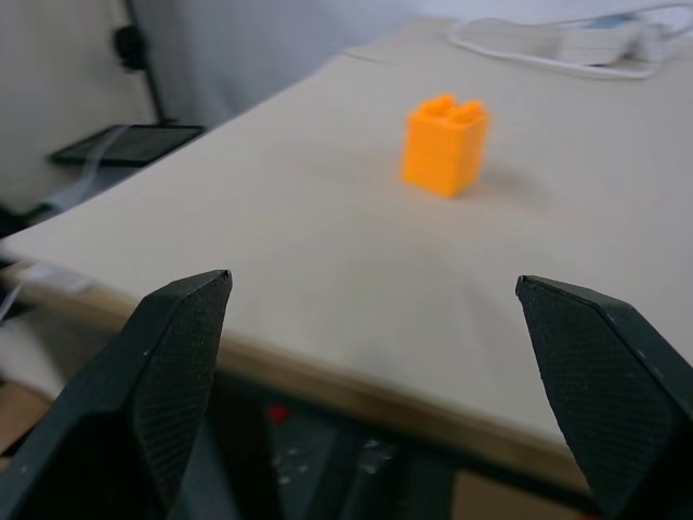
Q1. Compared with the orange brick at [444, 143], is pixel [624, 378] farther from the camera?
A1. No

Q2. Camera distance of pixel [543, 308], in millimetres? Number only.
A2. 93

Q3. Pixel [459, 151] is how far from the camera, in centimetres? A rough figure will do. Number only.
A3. 22

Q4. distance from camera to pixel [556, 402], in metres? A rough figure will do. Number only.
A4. 0.09

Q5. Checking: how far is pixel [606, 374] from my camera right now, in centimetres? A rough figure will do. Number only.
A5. 7

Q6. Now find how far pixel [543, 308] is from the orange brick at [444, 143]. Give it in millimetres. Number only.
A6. 148

